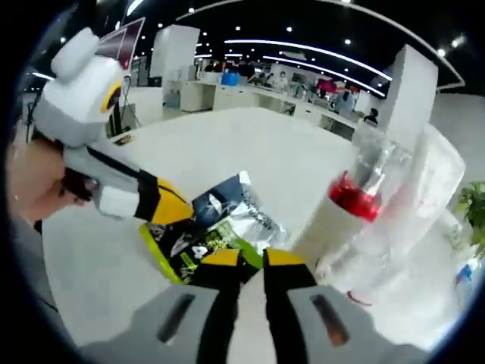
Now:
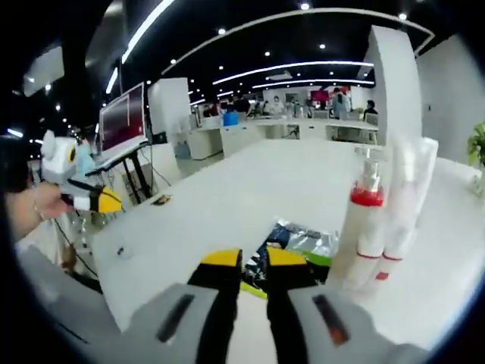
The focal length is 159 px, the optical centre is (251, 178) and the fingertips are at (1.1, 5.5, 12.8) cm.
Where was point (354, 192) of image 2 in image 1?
[338, 185]
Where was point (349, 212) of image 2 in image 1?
[323, 212]
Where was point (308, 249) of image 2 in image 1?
[251, 240]
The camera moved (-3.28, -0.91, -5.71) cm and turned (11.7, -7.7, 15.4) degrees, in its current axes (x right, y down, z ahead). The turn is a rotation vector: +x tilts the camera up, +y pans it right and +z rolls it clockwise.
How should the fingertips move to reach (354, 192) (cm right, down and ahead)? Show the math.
In image 1: (338, 185)
Lens distortion: too large to triangulate
Estimated depth ≈ 13.4 cm
Right of the camera ≈ 10.2 cm
Down from the camera ≈ 1.5 cm
Offset = (right, down, depth) − fingertips = (10.2, 1.5, 13.4) − (1.1, 5.5, 12.8) = (9.1, -4.0, 0.6) cm
Would the fingertips close on that exact spot? no
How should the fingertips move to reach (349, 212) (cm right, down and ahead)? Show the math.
In image 1: (323, 212)
Lens distortion: too large to triangulate
Estimated depth ≈ 14.0 cm
Right of the camera ≈ 10.2 cm
Down from the camera ≈ 3.6 cm
Offset = (right, down, depth) − fingertips = (10.2, 3.6, 14.0) − (1.1, 5.5, 12.8) = (9.1, -1.9, 1.2) cm
Would the fingertips close on that exact spot? no
